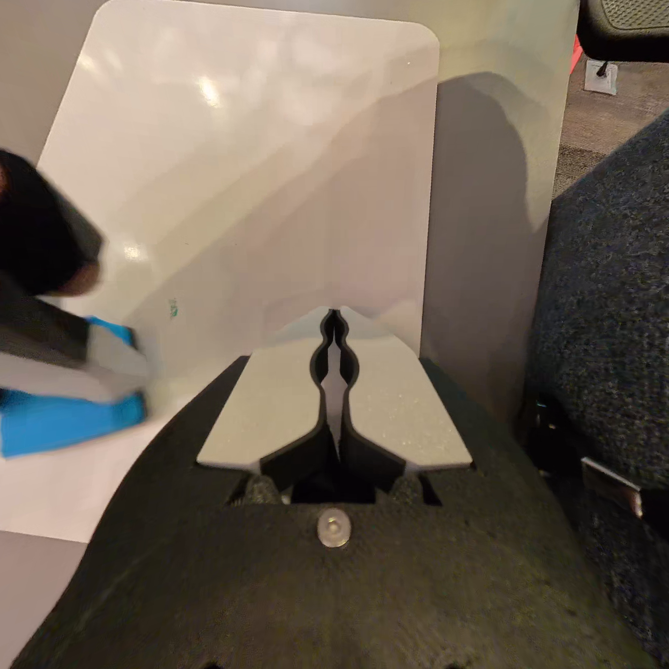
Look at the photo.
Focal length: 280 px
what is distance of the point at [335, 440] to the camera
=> 13.5 cm
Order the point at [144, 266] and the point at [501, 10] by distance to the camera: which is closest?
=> the point at [144, 266]
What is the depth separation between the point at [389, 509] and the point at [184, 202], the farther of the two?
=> 10.9 cm
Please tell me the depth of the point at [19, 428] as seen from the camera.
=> 11.5 cm
